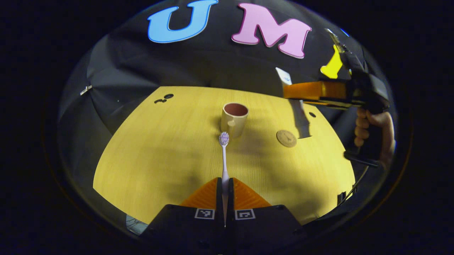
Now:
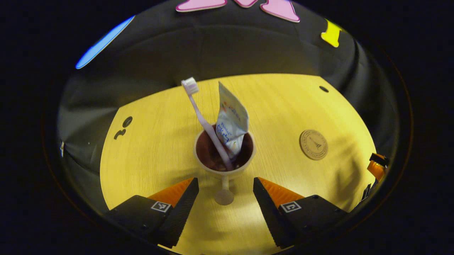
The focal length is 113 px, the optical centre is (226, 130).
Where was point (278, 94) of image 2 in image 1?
[273, 108]
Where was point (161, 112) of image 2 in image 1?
[197, 98]
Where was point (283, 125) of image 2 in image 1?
[268, 123]
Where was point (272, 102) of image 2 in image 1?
[267, 111]
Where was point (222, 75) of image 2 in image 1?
[242, 89]
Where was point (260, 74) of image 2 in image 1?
[266, 94]
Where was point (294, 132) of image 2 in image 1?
[274, 128]
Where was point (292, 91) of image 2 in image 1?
[283, 109]
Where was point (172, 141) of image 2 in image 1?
[201, 113]
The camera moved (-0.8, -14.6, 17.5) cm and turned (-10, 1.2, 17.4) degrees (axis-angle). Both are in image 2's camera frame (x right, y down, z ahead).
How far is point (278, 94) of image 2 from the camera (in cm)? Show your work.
In image 1: (273, 108)
Lens distortion: too large to triangulate
Depth by eye ≈ 33.4 cm
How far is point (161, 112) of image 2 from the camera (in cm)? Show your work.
In image 1: (197, 98)
Lens distortion: too large to triangulate
Depth by eye ≈ 31.1 cm
